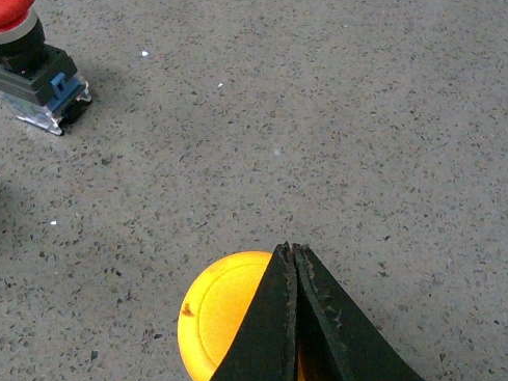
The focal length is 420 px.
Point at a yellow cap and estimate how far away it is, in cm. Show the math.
Position in the image: (216, 302)
Edge pixels: (186, 368), (239, 253)
Size in the image = √((239 - 186)² + (368 - 253)²) = 127 px
Physical size ≈ 3.1 cm
Distance = focal length · physical size / size in the image = 420 · 3.1 / 127 = 10.3 cm
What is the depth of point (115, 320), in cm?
17.3
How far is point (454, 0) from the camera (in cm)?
29.6
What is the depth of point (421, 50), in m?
0.268
